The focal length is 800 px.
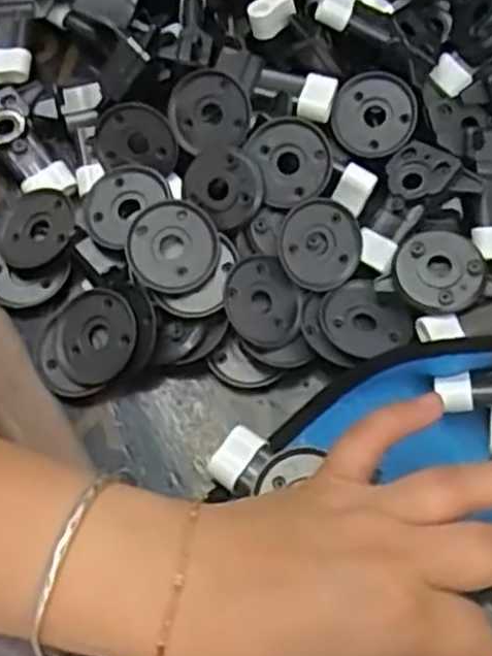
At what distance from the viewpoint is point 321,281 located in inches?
14.92

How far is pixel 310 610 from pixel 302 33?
0.268 meters

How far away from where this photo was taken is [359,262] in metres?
0.382

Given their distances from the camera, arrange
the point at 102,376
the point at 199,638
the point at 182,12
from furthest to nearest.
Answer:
the point at 182,12 > the point at 102,376 > the point at 199,638

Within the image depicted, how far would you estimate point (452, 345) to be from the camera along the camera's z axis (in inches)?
13.60

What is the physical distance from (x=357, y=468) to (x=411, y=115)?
0.179 m

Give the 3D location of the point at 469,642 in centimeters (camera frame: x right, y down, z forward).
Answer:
(7.3, 10.1, 27.6)

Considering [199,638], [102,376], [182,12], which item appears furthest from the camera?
[182,12]

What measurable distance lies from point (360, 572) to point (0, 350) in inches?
7.97

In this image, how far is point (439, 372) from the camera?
356 mm

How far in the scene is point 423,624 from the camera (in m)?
0.261

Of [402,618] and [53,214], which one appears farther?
[53,214]

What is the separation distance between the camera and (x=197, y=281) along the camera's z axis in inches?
14.64

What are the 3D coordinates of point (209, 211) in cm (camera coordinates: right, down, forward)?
(-1.7, -5.5, 37.7)

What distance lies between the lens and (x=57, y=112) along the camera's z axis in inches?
16.60

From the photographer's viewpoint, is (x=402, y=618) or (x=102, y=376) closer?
(x=402, y=618)

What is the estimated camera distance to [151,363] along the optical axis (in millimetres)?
372

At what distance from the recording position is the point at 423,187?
1.224 feet

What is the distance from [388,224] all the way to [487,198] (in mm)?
49

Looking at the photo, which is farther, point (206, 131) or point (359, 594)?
point (206, 131)

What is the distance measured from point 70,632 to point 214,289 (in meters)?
0.160

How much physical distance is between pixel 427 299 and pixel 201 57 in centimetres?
16.1

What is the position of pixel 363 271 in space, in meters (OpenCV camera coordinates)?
(0.057, -0.028, 0.383)
